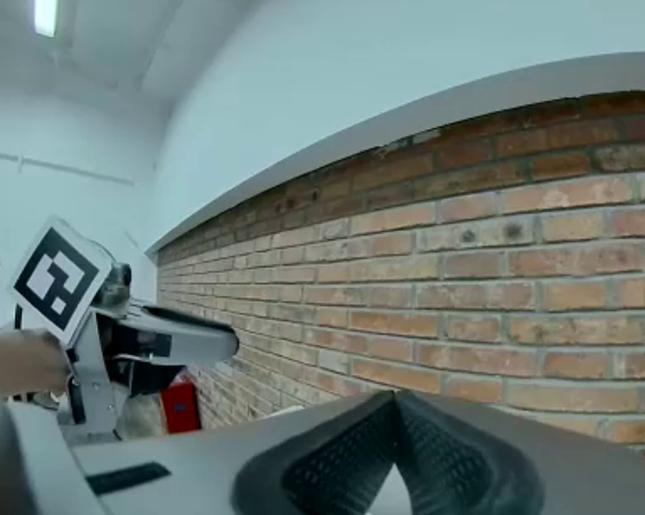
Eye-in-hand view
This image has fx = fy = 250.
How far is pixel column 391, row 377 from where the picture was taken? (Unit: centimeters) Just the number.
50.6

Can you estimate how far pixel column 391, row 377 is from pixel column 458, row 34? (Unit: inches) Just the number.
26.5

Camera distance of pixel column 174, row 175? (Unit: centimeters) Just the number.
143.7

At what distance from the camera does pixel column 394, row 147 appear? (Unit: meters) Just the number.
0.549

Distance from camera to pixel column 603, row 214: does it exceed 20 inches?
no

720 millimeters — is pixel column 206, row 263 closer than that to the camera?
no

